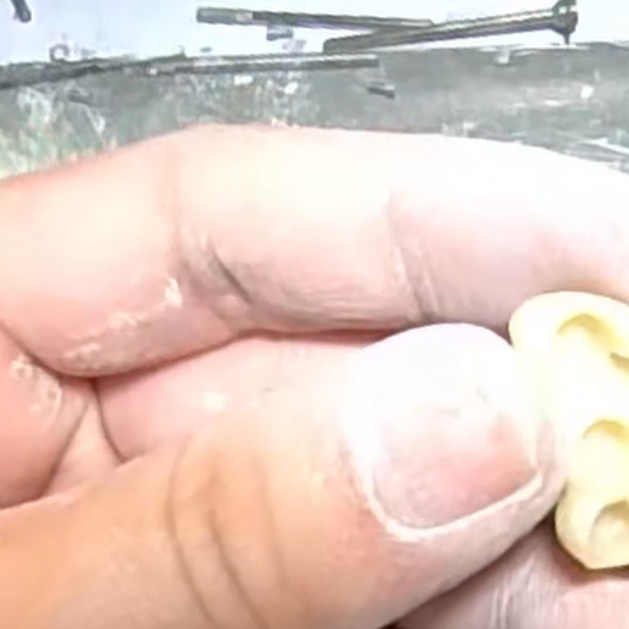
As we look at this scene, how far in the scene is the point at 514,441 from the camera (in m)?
0.087

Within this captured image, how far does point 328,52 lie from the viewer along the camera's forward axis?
217mm

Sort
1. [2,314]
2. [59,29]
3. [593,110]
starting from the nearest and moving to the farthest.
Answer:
1. [2,314]
2. [593,110]
3. [59,29]

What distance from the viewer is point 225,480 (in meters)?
0.095

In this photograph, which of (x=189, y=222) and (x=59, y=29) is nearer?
(x=189, y=222)

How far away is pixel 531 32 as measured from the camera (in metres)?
0.211

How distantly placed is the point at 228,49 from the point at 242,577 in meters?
0.147

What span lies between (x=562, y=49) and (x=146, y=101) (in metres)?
0.078

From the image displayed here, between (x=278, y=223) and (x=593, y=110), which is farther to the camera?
(x=593, y=110)

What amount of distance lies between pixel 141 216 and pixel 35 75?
128 millimetres

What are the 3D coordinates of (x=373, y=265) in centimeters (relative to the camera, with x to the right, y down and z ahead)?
(0.5, -0.4, 10.0)

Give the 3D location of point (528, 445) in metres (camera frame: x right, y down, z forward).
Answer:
(0.017, 0.010, 0.087)

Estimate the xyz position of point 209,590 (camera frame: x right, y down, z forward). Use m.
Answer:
(-0.008, 0.022, 0.092)

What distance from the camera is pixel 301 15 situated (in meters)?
0.219

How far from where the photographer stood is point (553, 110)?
8.15 inches

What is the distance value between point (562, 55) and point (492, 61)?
0.041 feet

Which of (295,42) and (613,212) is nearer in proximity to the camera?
(613,212)

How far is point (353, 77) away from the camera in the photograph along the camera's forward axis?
0.214 metres

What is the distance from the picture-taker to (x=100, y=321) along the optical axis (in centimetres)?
11.0

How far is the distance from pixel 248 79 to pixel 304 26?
1.5cm

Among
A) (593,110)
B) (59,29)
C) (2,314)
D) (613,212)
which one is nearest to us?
(613,212)

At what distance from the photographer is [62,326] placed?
4.34 inches

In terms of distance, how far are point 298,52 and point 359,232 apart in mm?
126
